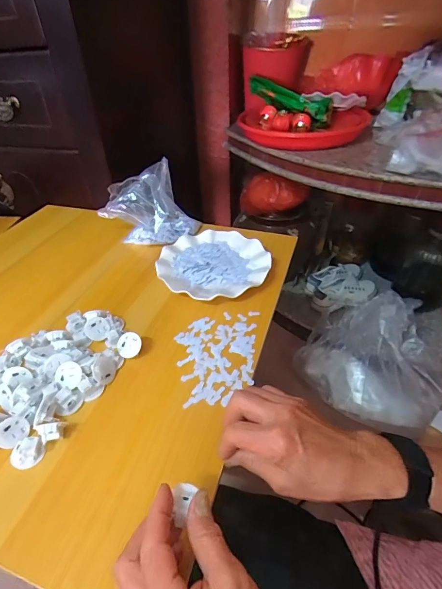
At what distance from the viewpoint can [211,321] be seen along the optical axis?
0.50 meters

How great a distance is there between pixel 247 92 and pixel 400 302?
819 mm

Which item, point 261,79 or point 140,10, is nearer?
point 140,10

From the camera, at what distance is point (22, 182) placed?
2.711ft

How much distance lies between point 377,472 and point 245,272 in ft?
1.15

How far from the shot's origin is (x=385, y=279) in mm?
1347

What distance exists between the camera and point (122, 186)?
0.65 meters

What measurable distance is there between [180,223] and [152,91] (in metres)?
0.60

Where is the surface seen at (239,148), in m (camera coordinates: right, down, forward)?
(0.057, -0.460, 1.101)

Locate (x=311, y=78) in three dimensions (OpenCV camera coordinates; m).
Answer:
(0.290, -0.697, 1.142)

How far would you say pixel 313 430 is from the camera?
29.7 cm

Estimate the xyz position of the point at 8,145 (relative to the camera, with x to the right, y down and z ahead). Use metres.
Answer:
(-0.474, -0.333, 0.760)

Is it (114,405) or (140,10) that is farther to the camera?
(140,10)

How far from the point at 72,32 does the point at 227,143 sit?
0.63 metres

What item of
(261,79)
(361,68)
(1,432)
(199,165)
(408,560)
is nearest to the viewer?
(1,432)

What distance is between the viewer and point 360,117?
3.301 feet

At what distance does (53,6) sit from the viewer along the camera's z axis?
0.57 metres

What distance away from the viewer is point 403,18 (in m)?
0.97

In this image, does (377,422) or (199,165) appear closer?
(377,422)

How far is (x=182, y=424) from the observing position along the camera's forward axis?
38.4 cm

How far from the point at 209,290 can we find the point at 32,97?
0.53 m

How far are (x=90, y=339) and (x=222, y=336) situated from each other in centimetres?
17.8

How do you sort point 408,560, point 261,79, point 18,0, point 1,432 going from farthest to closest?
point 261,79 → point 18,0 → point 408,560 → point 1,432
